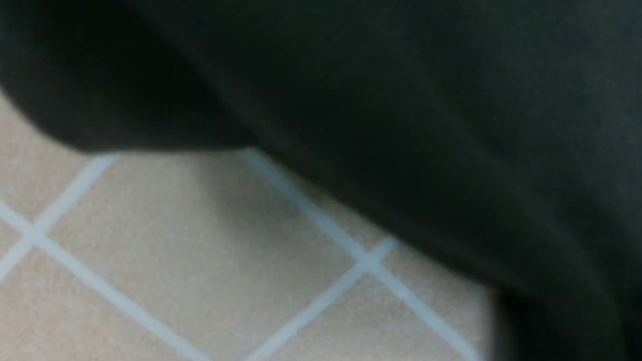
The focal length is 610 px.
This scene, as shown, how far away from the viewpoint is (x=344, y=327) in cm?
13.4

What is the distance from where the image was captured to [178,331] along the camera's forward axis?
0.445 feet

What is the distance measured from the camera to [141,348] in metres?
0.138

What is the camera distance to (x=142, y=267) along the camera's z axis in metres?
0.130

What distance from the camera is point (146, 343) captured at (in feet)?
0.449
